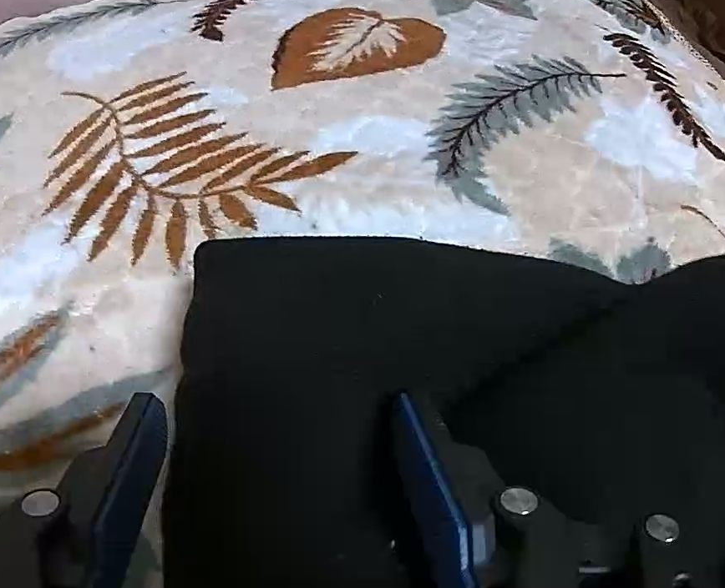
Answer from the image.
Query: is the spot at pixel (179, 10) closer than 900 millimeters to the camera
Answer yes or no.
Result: yes
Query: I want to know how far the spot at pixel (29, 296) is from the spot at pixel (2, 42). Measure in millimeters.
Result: That's roughly 288 millimeters.
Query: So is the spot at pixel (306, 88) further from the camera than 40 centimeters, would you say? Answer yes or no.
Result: no
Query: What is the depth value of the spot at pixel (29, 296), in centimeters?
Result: 17.2 centimeters.
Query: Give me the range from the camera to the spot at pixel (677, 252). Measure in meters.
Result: Roughly 0.237 meters from the viewpoint.
